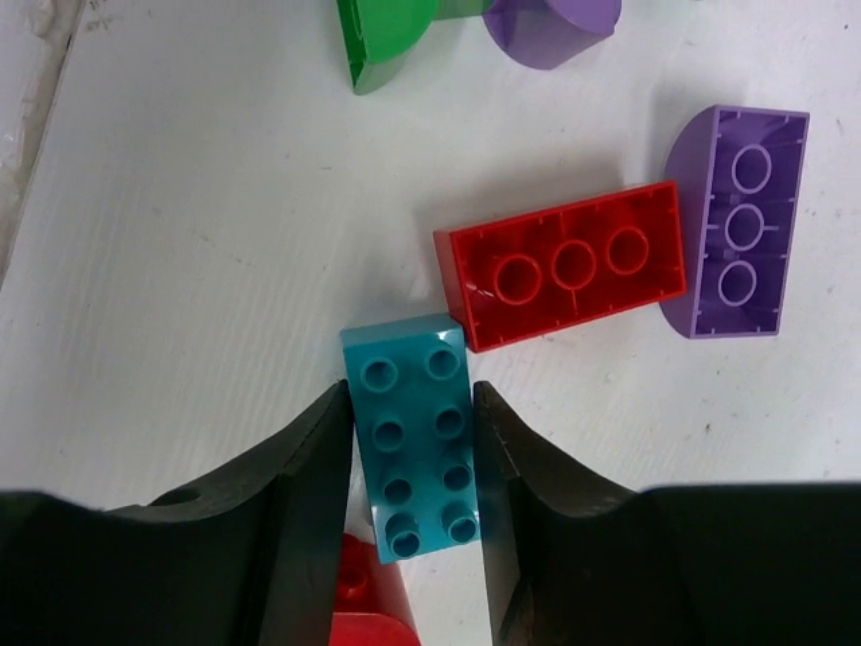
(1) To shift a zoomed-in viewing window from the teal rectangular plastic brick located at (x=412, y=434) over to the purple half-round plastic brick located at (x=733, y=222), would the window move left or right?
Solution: Right
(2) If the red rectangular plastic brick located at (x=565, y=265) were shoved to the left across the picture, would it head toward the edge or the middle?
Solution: The middle
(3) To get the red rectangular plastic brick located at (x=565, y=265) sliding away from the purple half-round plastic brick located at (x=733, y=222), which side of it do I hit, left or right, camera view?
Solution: Right
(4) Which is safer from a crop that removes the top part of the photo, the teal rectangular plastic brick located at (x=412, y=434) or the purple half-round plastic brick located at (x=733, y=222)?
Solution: The teal rectangular plastic brick
